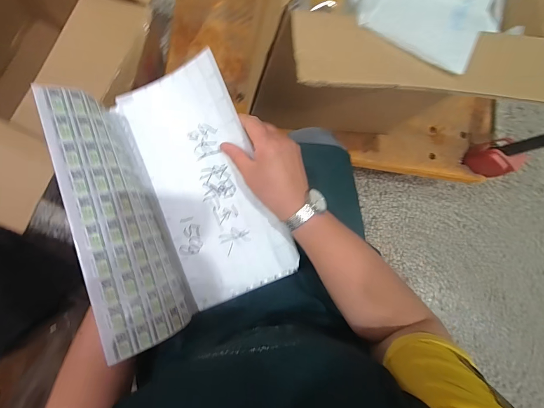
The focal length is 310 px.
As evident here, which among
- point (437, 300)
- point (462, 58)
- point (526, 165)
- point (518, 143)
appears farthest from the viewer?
point (526, 165)

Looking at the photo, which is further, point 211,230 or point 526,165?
point 526,165

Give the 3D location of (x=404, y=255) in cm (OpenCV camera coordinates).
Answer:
(41.1, 16.2, 101.0)

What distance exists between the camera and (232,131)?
0.368 metres

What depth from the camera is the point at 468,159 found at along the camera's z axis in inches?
32.87

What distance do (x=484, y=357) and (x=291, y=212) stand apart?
3.443 ft

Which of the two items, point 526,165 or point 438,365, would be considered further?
point 526,165

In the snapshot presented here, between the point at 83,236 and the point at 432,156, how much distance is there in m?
0.828

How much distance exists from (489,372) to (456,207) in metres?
0.522

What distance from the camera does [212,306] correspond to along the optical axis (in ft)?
1.281

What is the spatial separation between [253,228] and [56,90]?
0.866 ft

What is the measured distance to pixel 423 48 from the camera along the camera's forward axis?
37.0cm

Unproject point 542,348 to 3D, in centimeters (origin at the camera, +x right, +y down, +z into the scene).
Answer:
(87.8, 47.4, 109.5)

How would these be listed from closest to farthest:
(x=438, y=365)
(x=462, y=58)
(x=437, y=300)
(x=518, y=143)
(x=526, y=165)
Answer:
(x=438, y=365) < (x=462, y=58) < (x=518, y=143) < (x=437, y=300) < (x=526, y=165)

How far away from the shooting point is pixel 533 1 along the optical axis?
0.476m

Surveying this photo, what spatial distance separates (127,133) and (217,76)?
0.449 feet

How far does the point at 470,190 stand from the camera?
3.582ft

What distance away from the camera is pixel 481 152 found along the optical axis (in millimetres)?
797

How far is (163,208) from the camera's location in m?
0.381

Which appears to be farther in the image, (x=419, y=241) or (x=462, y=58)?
(x=419, y=241)

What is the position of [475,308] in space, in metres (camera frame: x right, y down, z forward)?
(0.643, 0.334, 1.047)

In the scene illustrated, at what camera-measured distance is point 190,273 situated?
0.385m

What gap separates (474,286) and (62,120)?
1.201m
